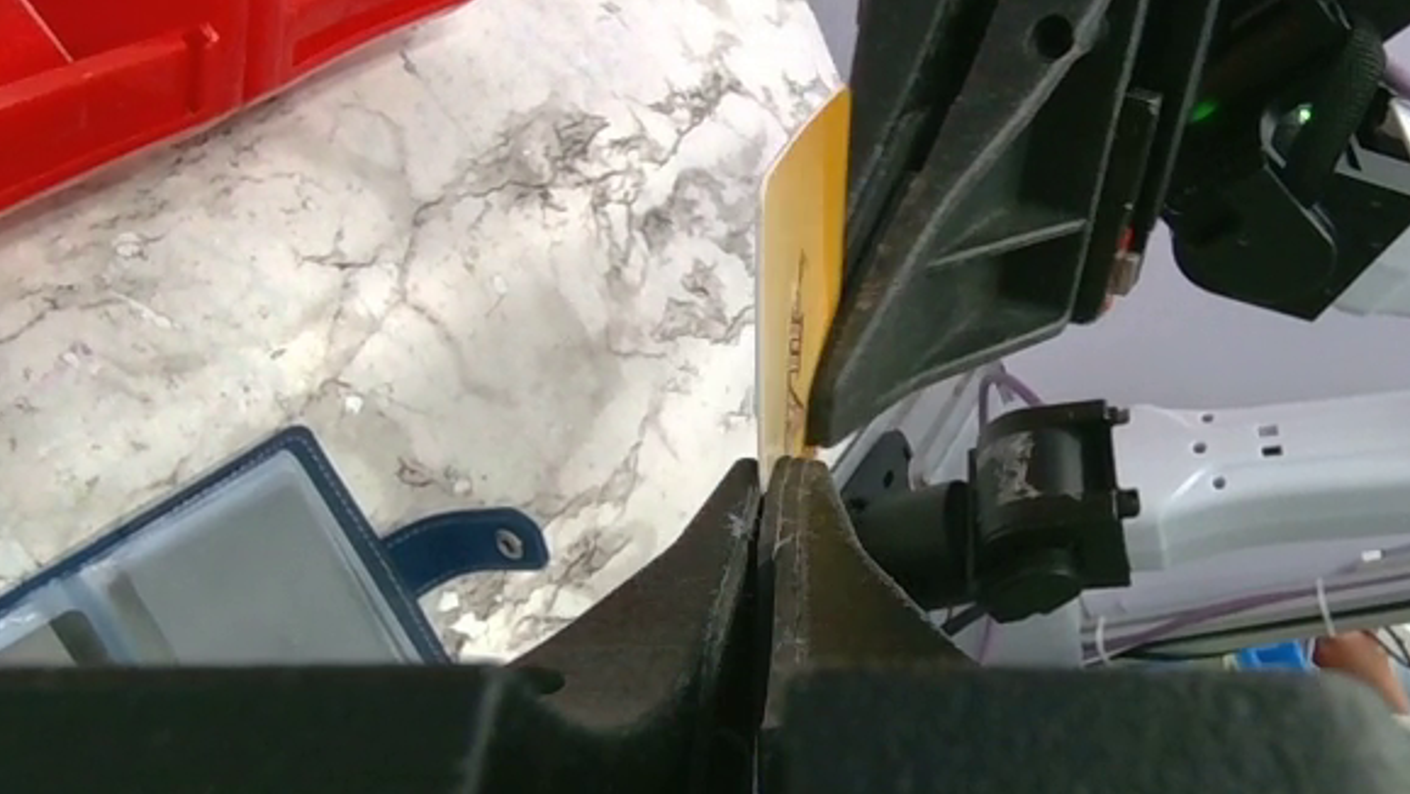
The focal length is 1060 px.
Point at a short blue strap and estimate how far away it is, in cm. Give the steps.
Position in the image: (451, 544)
Opposite edges: (391, 562), (538, 530)
Span in the image = √((538 − 391)² + (562 − 530)²) = 150 px
Actual span ≈ 4.6 cm
Distance = focal length × actual span ÷ span in the image = 1060 × 4.6 ÷ 150 = 32.5 cm
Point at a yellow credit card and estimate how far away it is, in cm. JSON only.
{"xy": [809, 171], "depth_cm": 14.4}
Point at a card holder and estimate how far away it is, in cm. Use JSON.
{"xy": [242, 578], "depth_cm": 26.0}
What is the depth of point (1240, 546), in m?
0.463
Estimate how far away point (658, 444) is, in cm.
44.1
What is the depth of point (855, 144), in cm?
18.9
